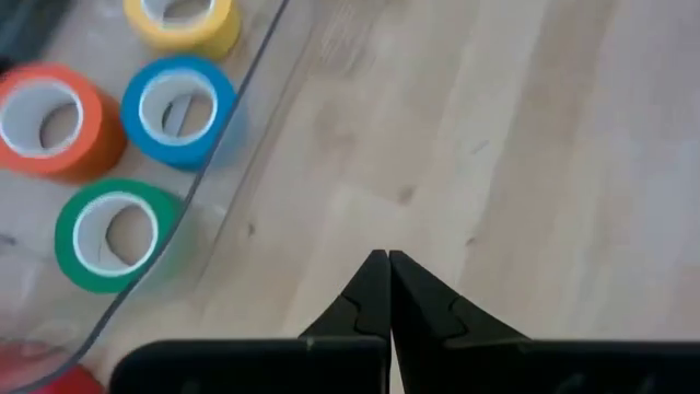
Point (513, 129) appears at a camera distance of 23.9 cm.
From where the picture was taken, point (248, 173) is about 22.1 cm away.
Taking depth into account, point (66, 326) and point (349, 154) are 19.4 cm apart.
Point (66, 326) is at a depth of 20.1 cm.
